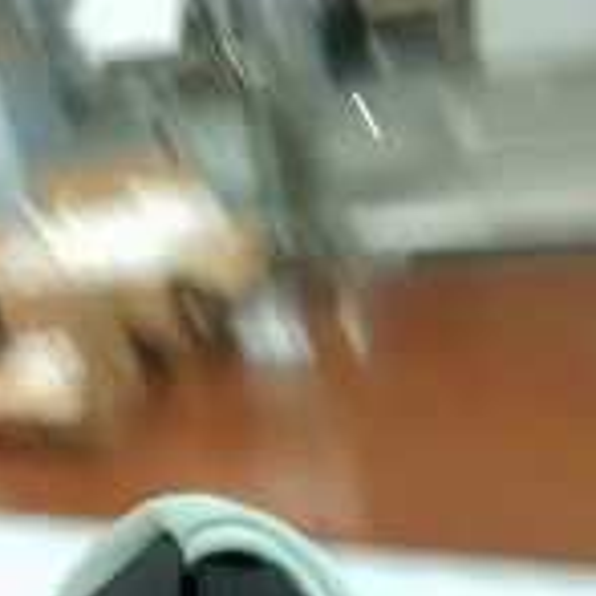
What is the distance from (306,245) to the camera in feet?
9.273

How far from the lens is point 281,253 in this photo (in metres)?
2.825

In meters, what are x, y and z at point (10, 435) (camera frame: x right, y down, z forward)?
(-0.680, 0.325, 2.130)

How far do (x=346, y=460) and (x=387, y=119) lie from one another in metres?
1.197

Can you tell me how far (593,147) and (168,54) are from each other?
113.6cm

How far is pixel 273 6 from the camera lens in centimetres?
253.5

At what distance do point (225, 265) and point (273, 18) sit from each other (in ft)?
2.296

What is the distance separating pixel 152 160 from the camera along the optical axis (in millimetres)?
2724

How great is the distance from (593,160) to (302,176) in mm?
768

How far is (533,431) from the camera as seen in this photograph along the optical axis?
184.2cm

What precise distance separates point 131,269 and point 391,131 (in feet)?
3.003

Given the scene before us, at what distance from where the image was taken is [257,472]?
1860mm

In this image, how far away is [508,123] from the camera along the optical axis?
8.526ft

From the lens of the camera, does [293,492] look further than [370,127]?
No

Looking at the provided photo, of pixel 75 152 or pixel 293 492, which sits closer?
pixel 293 492

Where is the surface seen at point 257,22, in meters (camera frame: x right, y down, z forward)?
(-0.112, -0.731, 2.543)

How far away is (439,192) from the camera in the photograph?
273.7cm

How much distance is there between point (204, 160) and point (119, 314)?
639 millimetres

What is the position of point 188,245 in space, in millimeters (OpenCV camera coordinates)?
(-268, -130, 2284)

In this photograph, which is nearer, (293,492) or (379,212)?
(293,492)

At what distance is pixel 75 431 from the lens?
208.8 cm
